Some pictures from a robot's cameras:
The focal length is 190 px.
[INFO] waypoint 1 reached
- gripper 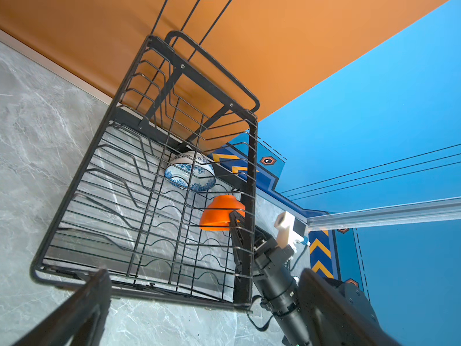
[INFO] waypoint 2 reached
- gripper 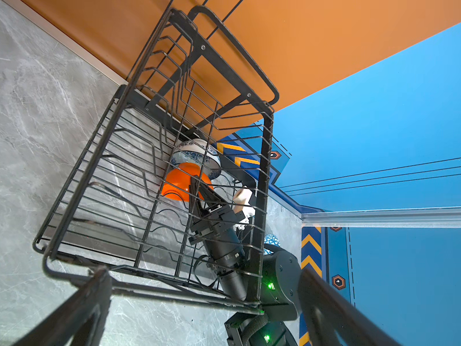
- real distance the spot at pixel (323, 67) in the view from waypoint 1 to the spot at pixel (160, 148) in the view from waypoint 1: 37.8 centimetres
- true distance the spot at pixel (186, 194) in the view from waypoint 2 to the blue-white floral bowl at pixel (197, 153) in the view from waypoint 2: 9.2 centimetres
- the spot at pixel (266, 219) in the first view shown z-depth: 68.8 centimetres
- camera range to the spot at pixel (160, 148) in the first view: 47.8 centimetres
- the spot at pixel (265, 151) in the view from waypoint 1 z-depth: 56.1 centimetres
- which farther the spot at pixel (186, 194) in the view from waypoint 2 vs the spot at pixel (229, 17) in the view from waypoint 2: the spot at pixel (186, 194) in the view from waypoint 2
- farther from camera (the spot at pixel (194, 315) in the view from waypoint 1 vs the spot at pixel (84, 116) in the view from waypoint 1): the spot at pixel (194, 315) in the view from waypoint 1
